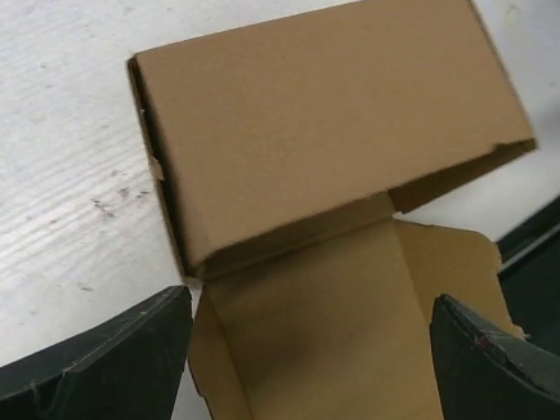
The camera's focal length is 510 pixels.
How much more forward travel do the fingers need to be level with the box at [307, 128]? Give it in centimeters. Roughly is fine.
3cm
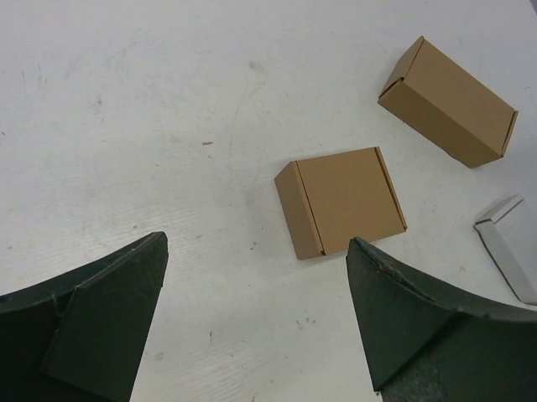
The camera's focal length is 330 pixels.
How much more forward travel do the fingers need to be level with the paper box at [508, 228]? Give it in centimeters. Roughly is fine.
18cm
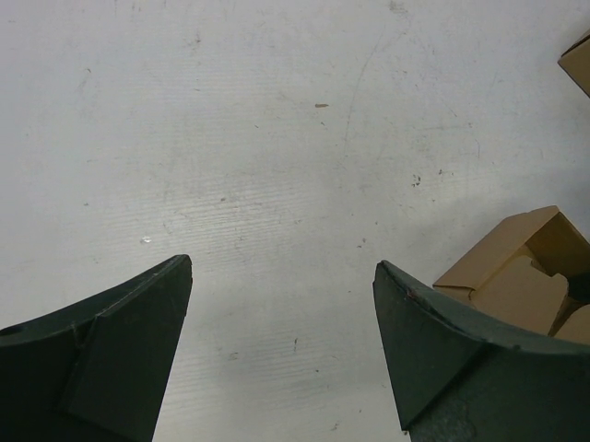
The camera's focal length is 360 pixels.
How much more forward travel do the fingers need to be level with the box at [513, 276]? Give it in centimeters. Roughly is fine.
7cm
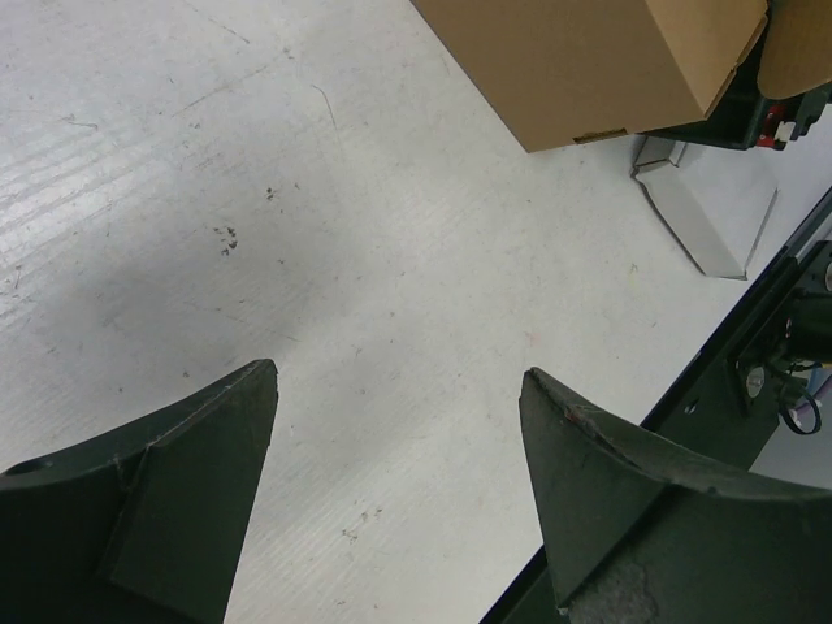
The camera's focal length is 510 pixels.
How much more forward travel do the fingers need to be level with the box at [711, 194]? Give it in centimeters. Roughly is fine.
20cm
